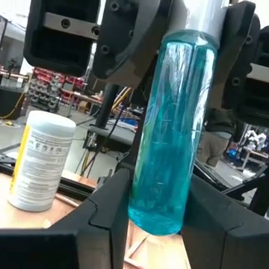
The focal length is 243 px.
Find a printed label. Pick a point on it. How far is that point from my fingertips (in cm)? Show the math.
Where the fingertips would meet: pixel (151, 178), depth ~ 11.0 cm
Printed label: pixel (43, 152), depth ~ 50.6 cm
Ahead = object depth - fingertip depth = 50.6 - 11.0 = 39.6 cm
Right of the fingertips ~ -18.9 cm
Down from the fingertips ~ 1.6 cm
Distance = sqrt(ahead**2 + right**2 + down**2) = sqrt(39.6**2 + (-18.9)**2 + 1.6**2) = 43.9 cm
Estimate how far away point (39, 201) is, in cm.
52.2
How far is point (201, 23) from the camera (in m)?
0.088
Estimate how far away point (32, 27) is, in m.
0.151
